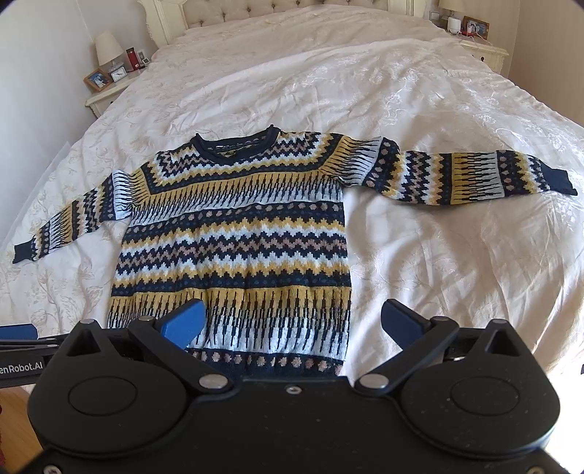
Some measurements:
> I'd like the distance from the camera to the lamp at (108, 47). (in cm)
The distance between the lens and the lamp at (108, 47) is 122.3 centimeters.
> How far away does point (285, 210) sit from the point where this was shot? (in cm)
The distance between the lens and point (285, 210) is 41.2 centimeters.
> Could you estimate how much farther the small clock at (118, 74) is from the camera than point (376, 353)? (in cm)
Relative to the camera, the small clock at (118, 74) is deeper than point (376, 353) by 106.7 centimeters.
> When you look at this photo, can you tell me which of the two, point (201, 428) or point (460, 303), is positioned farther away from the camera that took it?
Checking point (201, 428) against point (460, 303), the farther from the camera turns out to be point (460, 303).
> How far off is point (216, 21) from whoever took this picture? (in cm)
Point (216, 21) has a depth from the camera of 130.2 centimeters.
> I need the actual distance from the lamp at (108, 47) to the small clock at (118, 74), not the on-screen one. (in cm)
Taking depth into account, the lamp at (108, 47) and the small clock at (118, 74) are 24.6 centimeters apart.
